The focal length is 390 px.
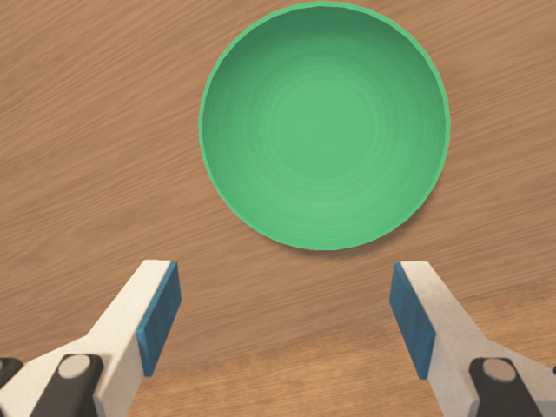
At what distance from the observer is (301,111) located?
0.33 m

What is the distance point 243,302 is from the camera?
0.42 metres

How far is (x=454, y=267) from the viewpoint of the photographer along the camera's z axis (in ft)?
1.19

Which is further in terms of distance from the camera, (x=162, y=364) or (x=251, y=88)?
(x=162, y=364)

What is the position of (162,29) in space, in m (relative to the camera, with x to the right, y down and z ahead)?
(-0.094, -0.146, 0.322)

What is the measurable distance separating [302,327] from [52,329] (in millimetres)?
314

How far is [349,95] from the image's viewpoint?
31.4 cm

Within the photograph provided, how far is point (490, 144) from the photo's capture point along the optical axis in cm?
31.4

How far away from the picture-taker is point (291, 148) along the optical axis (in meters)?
0.34

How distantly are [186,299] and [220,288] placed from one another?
44 mm

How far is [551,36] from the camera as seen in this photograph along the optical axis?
0.28 m

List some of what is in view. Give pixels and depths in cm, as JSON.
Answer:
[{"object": "bowl", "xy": [324, 125], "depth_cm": 32.7}]

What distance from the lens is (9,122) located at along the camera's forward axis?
381mm

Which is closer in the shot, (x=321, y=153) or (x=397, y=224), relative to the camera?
(x=397, y=224)

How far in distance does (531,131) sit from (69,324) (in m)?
0.52

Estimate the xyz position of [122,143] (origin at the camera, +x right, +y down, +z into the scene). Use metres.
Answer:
(-0.146, -0.061, 0.370)

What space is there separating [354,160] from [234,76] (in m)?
0.12
